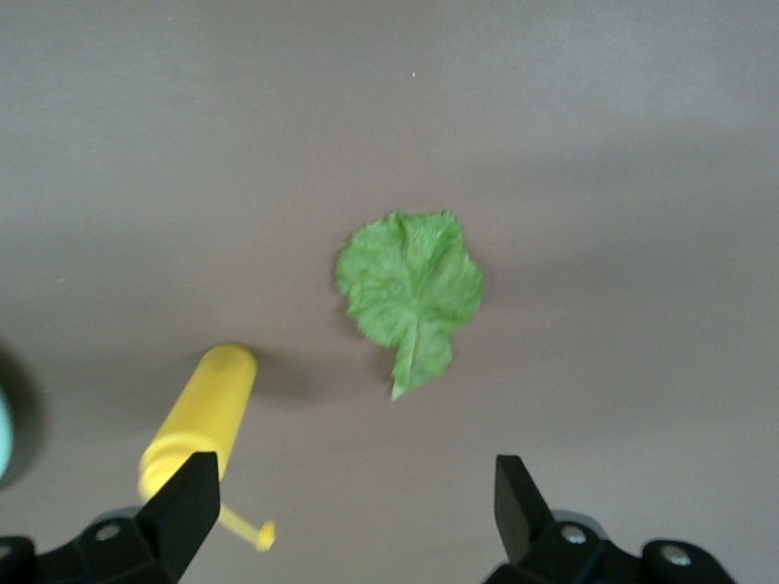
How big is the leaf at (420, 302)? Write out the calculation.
Real size ≈ 14.0 cm
Edges: (379, 220), (450, 360)
Apparent size = √((450 − 379)² + (360 − 220)²) = 157 px
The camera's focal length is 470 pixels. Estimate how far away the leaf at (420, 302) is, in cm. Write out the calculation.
Distance from the camera = focal length × real size / apparent size = 470 × 14.0 / 157 = 41.9 cm
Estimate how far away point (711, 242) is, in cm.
42.1
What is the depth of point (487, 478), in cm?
48.3
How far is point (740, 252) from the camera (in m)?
0.427
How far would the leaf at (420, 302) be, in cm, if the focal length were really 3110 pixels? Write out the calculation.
Distance from the camera = focal length × real size / apparent size = 3110 × 14.0 / 157 = 277.3 cm
